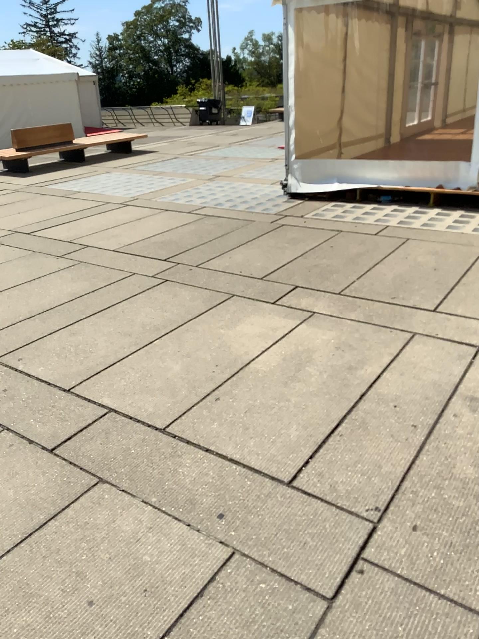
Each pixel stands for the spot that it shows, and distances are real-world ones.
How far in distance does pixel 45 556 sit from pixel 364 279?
3.36 meters

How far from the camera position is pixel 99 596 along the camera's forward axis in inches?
71.9

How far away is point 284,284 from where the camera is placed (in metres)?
4.50

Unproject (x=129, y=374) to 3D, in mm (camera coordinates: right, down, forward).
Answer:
(-669, 381, 3252)

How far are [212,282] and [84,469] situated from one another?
2.46 m

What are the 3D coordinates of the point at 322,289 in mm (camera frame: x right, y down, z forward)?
(690, -190, 4375)

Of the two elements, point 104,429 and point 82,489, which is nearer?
point 82,489

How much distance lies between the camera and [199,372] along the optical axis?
10.6ft

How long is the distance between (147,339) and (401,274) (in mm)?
2327

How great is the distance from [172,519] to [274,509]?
42cm

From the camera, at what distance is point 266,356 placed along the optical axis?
11.0 ft

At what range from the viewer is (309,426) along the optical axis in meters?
2.66

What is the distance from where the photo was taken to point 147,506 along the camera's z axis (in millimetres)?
2215

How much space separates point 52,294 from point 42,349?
3.32ft

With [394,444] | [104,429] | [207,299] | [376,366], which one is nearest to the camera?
[394,444]

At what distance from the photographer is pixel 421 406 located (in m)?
2.78

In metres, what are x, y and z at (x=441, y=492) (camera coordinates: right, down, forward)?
(0.85, 0.75, 2.21)

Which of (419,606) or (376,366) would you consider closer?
(419,606)

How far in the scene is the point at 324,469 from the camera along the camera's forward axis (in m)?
2.36

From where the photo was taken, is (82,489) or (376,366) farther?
(376,366)

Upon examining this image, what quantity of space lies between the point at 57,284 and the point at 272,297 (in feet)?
6.36

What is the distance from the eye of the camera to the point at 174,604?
5.87 ft

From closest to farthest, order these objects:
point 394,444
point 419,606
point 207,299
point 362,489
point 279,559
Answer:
1. point 419,606
2. point 279,559
3. point 362,489
4. point 394,444
5. point 207,299
